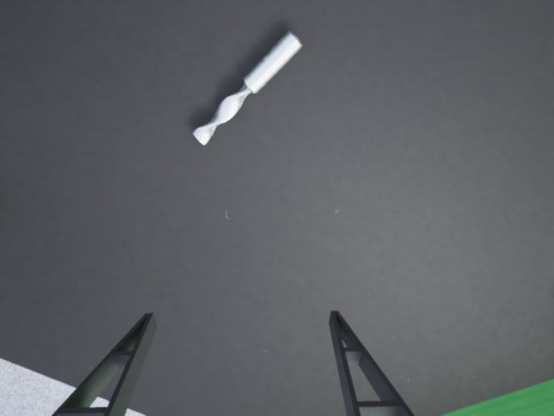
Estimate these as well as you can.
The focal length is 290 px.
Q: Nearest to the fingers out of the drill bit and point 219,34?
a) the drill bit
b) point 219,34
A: a) the drill bit
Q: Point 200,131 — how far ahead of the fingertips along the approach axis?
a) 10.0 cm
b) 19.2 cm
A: a) 10.0 cm
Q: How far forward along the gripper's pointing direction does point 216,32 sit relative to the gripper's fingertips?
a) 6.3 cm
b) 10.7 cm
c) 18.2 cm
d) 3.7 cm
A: b) 10.7 cm
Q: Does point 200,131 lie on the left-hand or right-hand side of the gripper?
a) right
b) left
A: b) left
